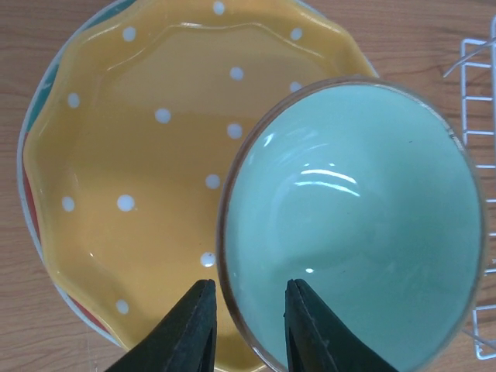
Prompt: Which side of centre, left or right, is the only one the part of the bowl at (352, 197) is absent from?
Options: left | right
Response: left

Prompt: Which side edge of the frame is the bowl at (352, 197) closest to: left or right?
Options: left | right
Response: right

